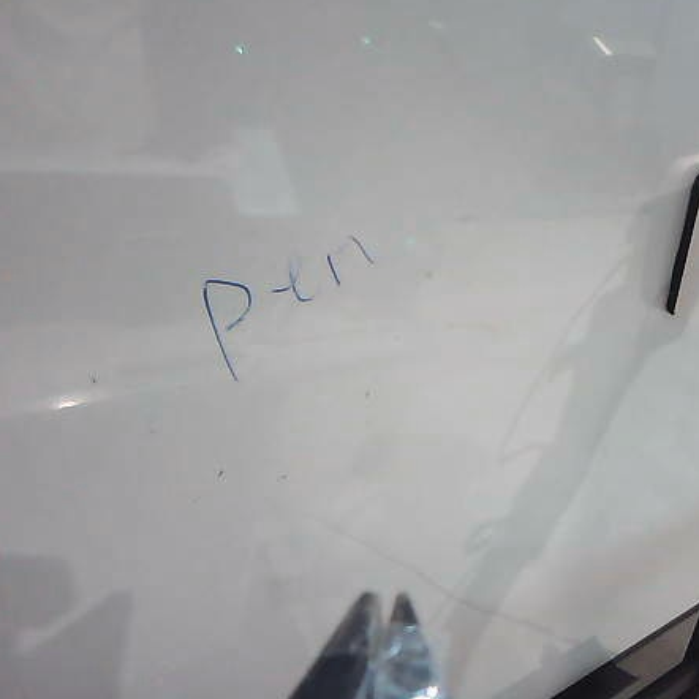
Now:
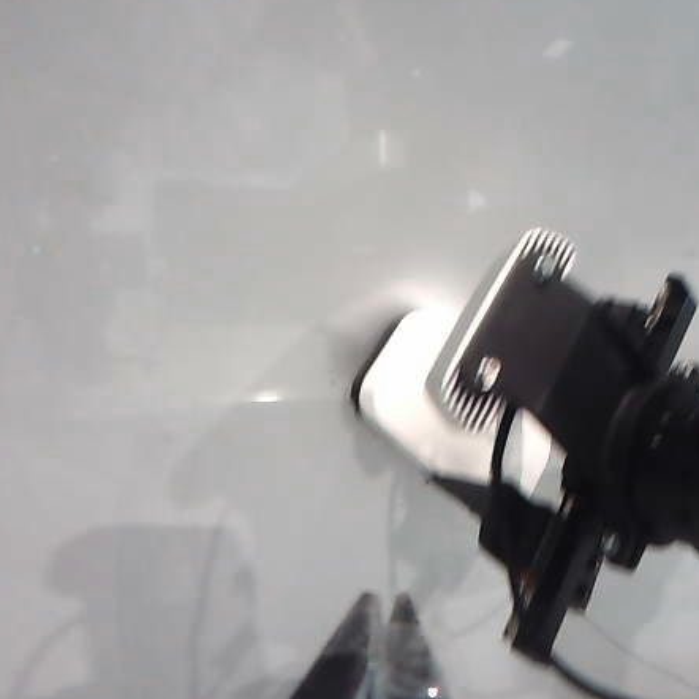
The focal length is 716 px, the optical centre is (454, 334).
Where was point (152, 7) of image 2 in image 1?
out of view
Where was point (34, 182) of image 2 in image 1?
out of view
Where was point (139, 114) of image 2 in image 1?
out of view
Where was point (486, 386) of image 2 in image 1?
moved
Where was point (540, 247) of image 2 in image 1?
moved
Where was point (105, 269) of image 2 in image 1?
out of view
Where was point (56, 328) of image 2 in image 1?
out of view
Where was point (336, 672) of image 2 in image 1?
on the gripper
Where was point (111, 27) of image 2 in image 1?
out of view
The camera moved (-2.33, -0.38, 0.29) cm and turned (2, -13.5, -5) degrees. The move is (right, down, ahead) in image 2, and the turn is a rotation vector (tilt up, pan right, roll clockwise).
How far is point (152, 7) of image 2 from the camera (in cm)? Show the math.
In image 1: out of view, so can't triangulate
Depth ≈ 25.4 cm
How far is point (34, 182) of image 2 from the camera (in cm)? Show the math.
In image 1: out of view, so can't triangulate
Depth ≈ 26.3 cm
